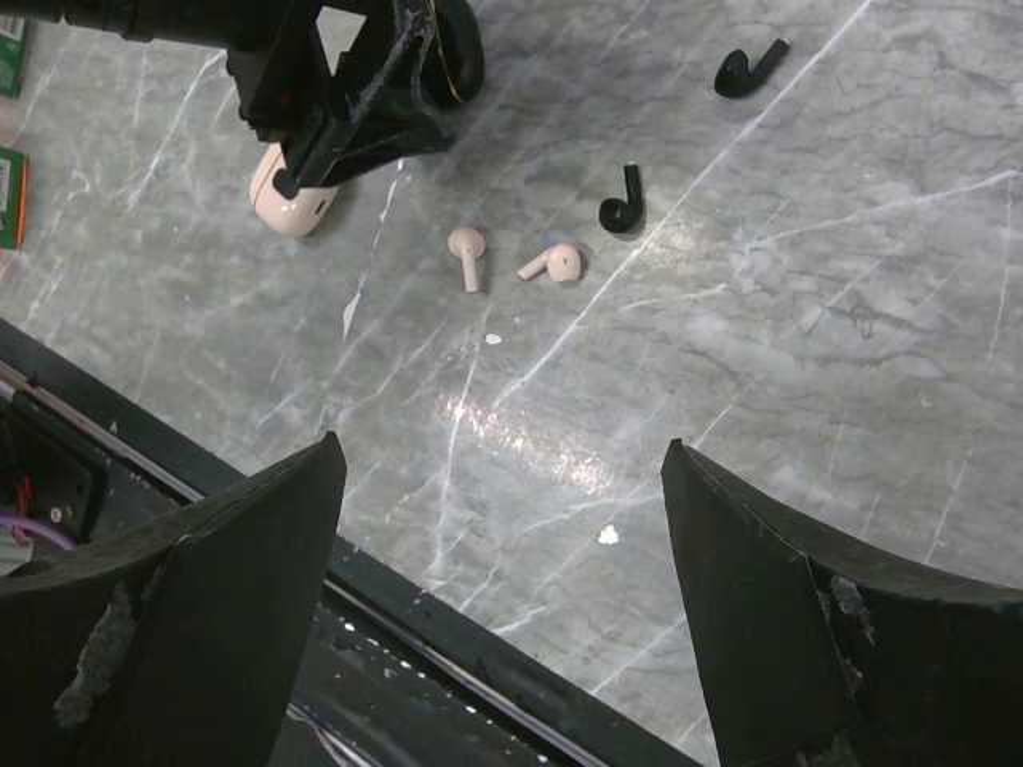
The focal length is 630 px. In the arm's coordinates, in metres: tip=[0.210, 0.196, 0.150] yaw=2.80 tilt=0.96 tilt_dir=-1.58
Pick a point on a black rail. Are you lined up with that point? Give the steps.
Black rail: at (480, 671)
Spot straight below the gripper: (648, 424)
Error right in the image ≈ -0.087 m
Error up in the image ≈ -0.130 m
Image right, in the arm's axes = (cos(yaw), sin(yaw)) = (cos(2.80), sin(2.80)) = (-0.942, 0.335)
Image up, in the arm's axes = (-sin(yaw), cos(yaw)) = (-0.335, -0.942)
Move = error right × image right + error up × image up = -0.087 × (-0.942, 0.335) + (-0.130) × (-0.335, -0.942) = (0.126, 0.093) m
Target = tip + move = (0.210, 0.196) + (0.126, 0.093) = (0.336, 0.289) m
Distance to move = √(0.126² + 0.093²) = 0.157 m
Lined up (within 0.02 m)? 0.157 ≥ 0.02, so no
